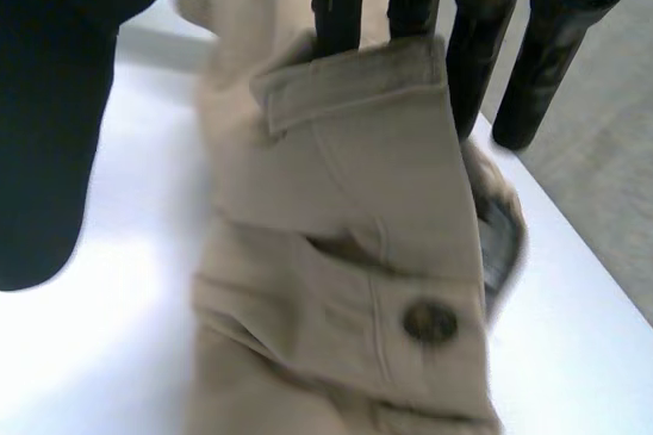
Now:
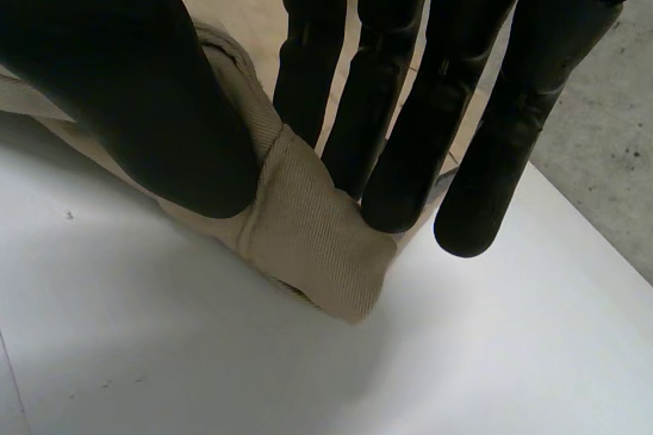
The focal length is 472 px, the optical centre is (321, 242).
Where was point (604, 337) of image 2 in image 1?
[630, 413]
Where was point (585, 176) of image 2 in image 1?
[635, 270]
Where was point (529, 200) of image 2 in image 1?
[587, 296]
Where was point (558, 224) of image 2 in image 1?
[607, 315]
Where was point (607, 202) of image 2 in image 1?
[650, 292]
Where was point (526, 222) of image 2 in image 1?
[582, 319]
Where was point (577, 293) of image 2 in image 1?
[614, 378]
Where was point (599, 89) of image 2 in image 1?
out of view
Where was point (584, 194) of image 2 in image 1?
[633, 284]
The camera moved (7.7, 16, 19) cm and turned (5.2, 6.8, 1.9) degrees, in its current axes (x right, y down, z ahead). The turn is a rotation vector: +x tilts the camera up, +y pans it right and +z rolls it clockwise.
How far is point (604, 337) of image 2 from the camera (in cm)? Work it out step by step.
Same point in image 1: (630, 413)
Lens distortion: small
Corrected for the turn = (630, 413) rotated by (-5.2, -6.8, -1.9) degrees = (570, 440)
Parallax in y = 440 - 337 = 103 px
Pixels from centre = 440 - 242 = 198 px
Depth = (focal length * move down - pixels from centre * move ahead) / parallax = (472 * 16 - 198 * 19) / 103 = (7552 - 3762) / 103 = 3790 / 103 = 36.8 cm
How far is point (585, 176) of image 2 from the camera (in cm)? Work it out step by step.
Same point in image 1: (635, 270)
Lens distortion: small
Corrected for the turn = (635, 270) rotated by (-5.2, -6.8, -1.9) degrees = (563, 301)
Parallax in y = 301 - 176 = 125 px
Pixels from centre = 301 - 242 = 59 px
Depth = (focal length * move down - pixels from centre * move ahead) / parallax = (472 * 16 - 59 * 19) / 125 = (7552 - 1121) / 125 = 6431 / 125 = 51.4 cm
